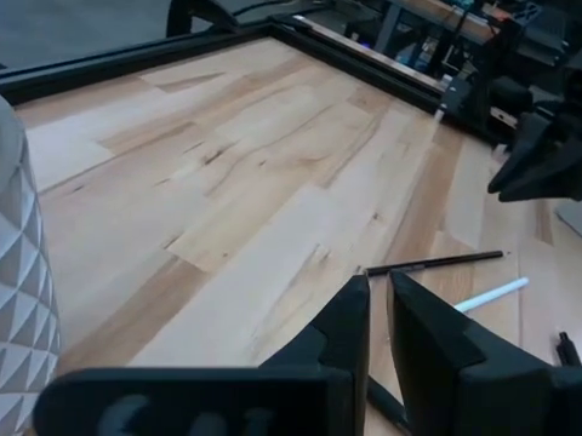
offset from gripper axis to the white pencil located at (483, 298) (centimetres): 10.9 to the right / 11.7 down
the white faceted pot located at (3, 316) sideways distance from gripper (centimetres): 11.3 to the left
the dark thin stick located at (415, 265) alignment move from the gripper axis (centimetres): 5.2 to the right / 9.2 down
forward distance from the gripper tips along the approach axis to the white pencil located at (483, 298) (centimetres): 19.0
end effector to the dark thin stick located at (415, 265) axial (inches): 7.9
